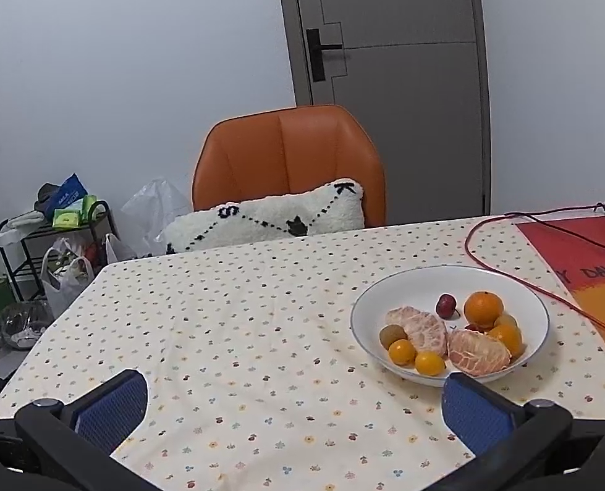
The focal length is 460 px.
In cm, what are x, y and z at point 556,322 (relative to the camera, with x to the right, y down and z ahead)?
(28.6, 8.4, 45.7)

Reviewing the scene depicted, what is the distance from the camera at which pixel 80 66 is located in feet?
6.328

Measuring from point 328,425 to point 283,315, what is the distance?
0.199 metres

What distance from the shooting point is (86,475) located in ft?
0.194

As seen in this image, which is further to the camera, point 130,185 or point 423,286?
point 130,185

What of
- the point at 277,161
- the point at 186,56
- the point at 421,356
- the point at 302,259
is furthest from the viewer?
the point at 186,56

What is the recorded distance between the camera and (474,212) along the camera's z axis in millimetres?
2198

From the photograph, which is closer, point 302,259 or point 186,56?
point 302,259

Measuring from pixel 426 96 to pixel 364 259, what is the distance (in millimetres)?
1549

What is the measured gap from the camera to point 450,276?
52.9 centimetres

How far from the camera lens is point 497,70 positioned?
1.789 m

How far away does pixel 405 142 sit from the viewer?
206.5 cm

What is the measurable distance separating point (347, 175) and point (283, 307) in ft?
2.068

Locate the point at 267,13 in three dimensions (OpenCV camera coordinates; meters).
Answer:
(-0.147, -1.023, 1.847)

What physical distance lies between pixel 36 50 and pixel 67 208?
2.766 feet

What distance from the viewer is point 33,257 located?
7.238 feet

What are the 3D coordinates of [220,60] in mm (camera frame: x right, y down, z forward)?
(-362, -836, 1933)

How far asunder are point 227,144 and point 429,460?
3.184ft

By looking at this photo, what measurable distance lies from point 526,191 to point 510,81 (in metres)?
0.457

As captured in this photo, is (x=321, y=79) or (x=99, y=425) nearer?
(x=99, y=425)

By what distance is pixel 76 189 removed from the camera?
2.109 m

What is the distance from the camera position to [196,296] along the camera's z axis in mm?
639

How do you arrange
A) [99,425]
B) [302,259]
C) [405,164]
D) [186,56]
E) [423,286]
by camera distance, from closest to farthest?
[99,425]
[423,286]
[302,259]
[186,56]
[405,164]
